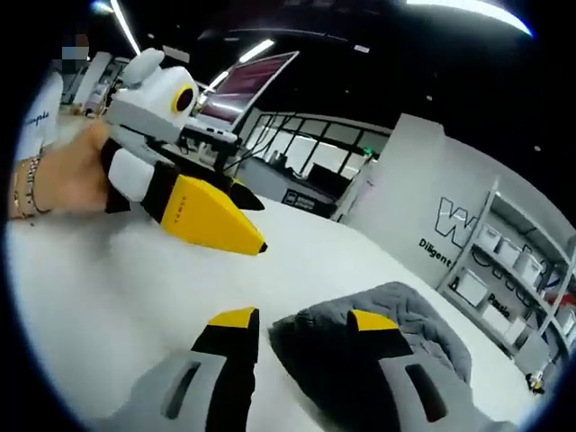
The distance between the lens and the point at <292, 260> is 0.300 meters.
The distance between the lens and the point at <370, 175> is 2.554 meters.
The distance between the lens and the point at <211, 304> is 0.139 meters.
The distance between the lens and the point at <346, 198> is 2.454 meters.
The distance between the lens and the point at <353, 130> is 3.736 meters.
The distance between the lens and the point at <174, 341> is 0.088 meters.
